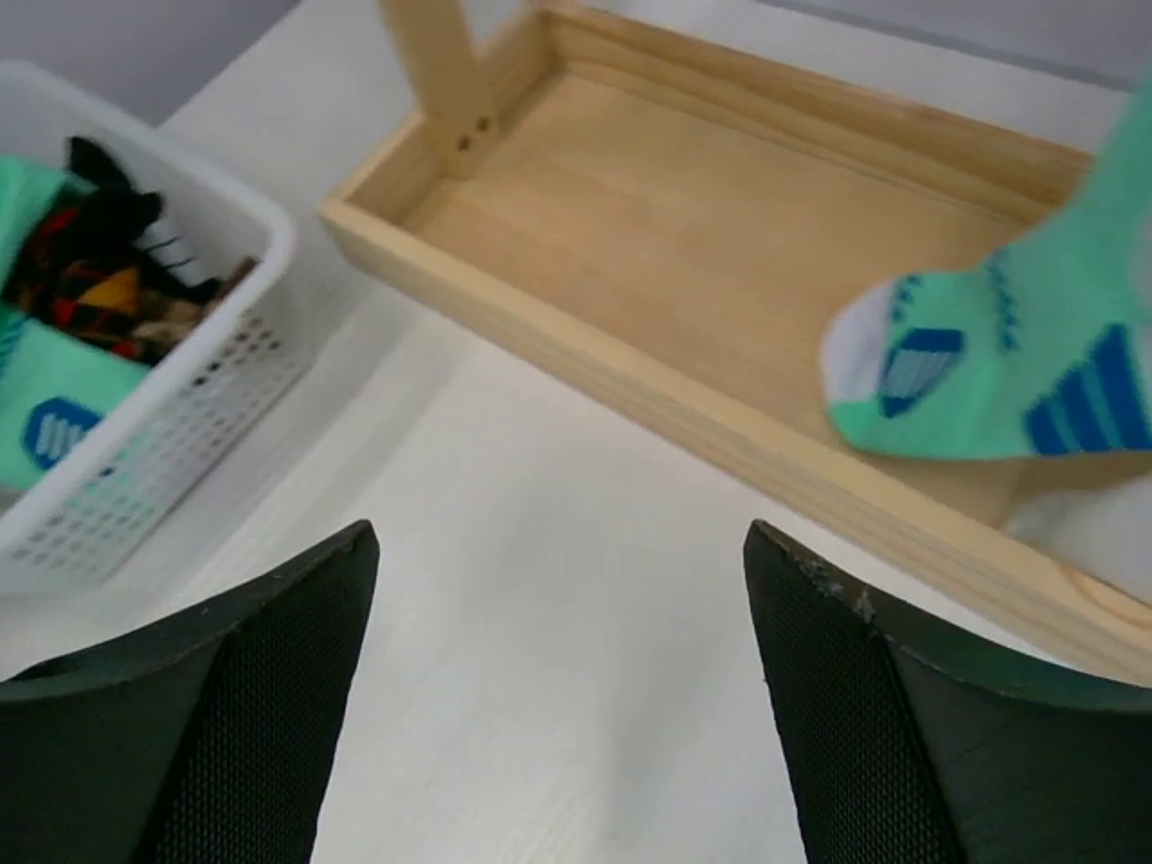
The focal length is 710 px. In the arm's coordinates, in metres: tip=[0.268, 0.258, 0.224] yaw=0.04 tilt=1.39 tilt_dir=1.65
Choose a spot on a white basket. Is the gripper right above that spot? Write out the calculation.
White basket: at (69, 531)
Spot straight below the gripper: (637, 701)
Offset right in the picture ≈ -0.275 m
Offset up in the picture ≈ 0.074 m
Picture right, in the arm's axes = (cos(yaw), sin(yaw)) = (cos(0.04), sin(0.04)) = (0.999, 0.040)
Picture up, in the arm's axes = (-sin(yaw), cos(yaw)) = (-0.040, 0.999)
Move = offset right × picture right + offset up × picture up = -0.275 × (0.999, 0.040) + 0.074 × (-0.040, 0.999) = (-0.278, 0.063) m
New position = tip + move = (0.268, 0.258) + (-0.278, 0.063) = (-0.010, 0.321) m
Distance to move = √((-0.278)² + 0.063²) = 0.285 m
Lined up (within 0.02 m)? 0.285 ≥ 0.02, so no
